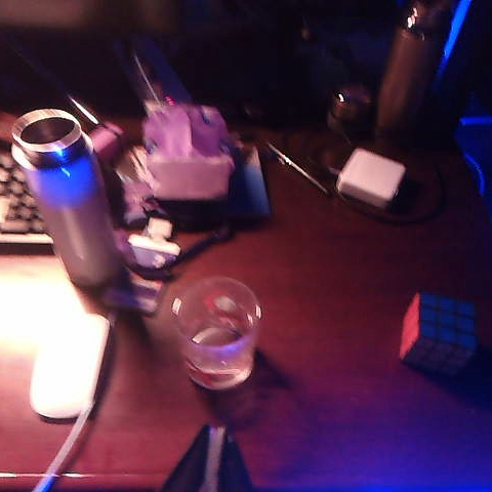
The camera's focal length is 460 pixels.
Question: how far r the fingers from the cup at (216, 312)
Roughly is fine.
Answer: 402 millimeters

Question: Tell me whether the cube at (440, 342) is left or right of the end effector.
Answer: right

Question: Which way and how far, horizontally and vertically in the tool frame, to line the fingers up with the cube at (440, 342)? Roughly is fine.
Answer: right 184 millimeters / down 227 millimeters

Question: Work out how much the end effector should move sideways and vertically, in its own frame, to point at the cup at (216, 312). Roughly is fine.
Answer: left 41 millimeters / down 221 millimeters

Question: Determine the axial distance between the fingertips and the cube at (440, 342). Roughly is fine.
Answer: 295 millimeters

